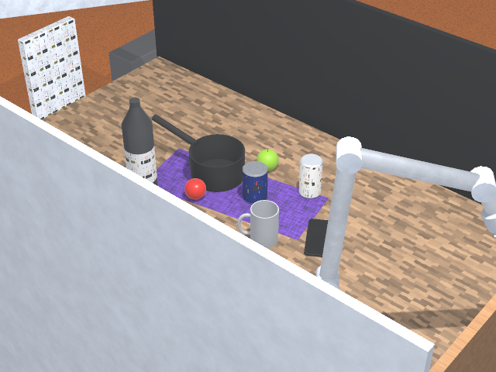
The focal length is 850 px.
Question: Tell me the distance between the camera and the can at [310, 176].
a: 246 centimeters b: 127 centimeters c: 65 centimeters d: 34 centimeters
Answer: a: 246 centimeters

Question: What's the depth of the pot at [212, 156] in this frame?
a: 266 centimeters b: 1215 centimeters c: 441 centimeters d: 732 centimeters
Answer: a: 266 centimeters

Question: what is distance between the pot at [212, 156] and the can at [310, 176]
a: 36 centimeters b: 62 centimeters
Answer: a: 36 centimeters

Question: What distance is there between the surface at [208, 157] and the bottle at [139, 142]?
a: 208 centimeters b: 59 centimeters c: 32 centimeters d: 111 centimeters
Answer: c: 32 centimeters

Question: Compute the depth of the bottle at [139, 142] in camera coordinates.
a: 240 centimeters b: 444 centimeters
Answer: a: 240 centimeters

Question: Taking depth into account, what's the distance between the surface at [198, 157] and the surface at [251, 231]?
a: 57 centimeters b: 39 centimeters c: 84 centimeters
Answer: b: 39 centimeters

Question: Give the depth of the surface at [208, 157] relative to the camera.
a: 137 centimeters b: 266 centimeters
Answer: b: 266 centimeters

